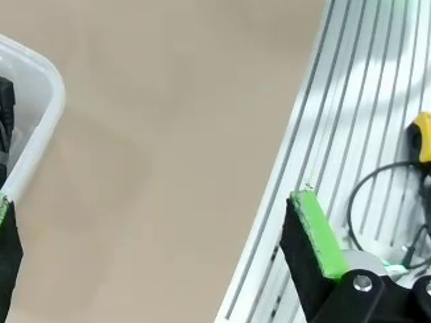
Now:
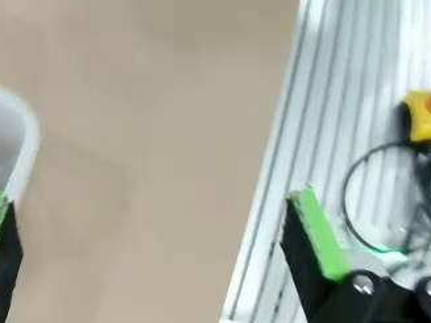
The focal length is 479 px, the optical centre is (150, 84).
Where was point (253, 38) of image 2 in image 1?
[274, 41]
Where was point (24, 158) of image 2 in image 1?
[47, 119]
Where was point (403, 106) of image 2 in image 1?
[414, 126]
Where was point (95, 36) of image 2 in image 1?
[123, 22]
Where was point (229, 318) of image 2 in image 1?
[226, 318]
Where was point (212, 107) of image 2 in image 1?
[230, 100]
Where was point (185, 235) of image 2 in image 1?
[193, 220]
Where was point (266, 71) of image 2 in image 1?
[285, 73]
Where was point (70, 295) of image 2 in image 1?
[73, 269]
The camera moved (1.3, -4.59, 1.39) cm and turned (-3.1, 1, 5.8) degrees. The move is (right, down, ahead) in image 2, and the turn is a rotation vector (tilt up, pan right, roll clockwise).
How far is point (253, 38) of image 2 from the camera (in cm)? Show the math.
Match in image 1: (274, 41)
Lens distortion: small
Without the rotation = (274, 41) rotated by (3.1, -1, -5.8) degrees = (260, 3)
Parallax in y = 3 - 38 = -35 px
Pixels from centre = 3 - 84 = -81 px
Depth = (focal length * move down - pixels from centre * move ahead) / parallax = (479 * (-4.59) - (-81) * 1.39) / (-35) = (-2198.61 - (-112.59)) / (-35) = -2086.02 / (-35) = 59.6 cm
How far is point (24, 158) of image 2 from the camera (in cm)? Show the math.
Match in image 1: (47, 119)
Lens distortion: too large to triangulate
Depth ≈ 39.7 cm
